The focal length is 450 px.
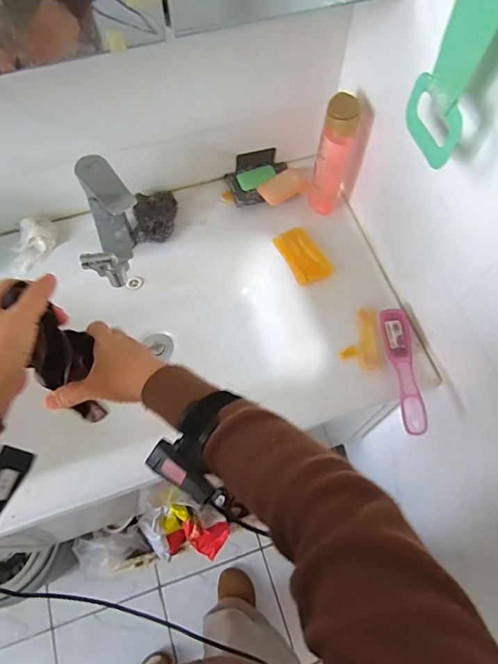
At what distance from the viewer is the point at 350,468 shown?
33.1 centimetres

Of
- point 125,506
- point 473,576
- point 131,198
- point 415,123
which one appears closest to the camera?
point 415,123

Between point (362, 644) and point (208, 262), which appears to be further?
point (208, 262)

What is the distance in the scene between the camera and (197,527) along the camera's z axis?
1.045 meters

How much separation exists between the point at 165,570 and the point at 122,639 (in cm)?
19.5

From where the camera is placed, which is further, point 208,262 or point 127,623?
point 127,623

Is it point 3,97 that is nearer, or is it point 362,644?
point 362,644

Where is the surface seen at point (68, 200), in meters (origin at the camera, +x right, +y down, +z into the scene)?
(-0.309, -0.225, 0.778)

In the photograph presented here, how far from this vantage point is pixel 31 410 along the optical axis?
0.733 m

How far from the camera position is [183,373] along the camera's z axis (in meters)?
0.436

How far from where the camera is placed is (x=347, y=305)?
2.493 feet

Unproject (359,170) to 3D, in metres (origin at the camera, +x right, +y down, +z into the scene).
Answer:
(0.182, -0.264, 0.745)

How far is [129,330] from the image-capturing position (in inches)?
32.58

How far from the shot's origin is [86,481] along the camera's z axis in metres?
0.612

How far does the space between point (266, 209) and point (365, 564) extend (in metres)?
0.657

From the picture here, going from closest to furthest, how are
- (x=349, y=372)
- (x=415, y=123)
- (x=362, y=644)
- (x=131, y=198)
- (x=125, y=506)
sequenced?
(x=362, y=644) → (x=415, y=123) → (x=131, y=198) → (x=349, y=372) → (x=125, y=506)

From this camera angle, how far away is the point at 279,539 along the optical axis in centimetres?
33.0

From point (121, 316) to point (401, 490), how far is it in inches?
27.18

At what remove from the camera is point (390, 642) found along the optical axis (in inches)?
8.81

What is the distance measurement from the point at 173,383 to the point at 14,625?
1.240 m

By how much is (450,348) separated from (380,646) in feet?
1.619

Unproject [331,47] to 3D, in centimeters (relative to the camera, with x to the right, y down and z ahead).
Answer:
(12.2, -42.1, 67.2)

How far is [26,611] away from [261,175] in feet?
4.308
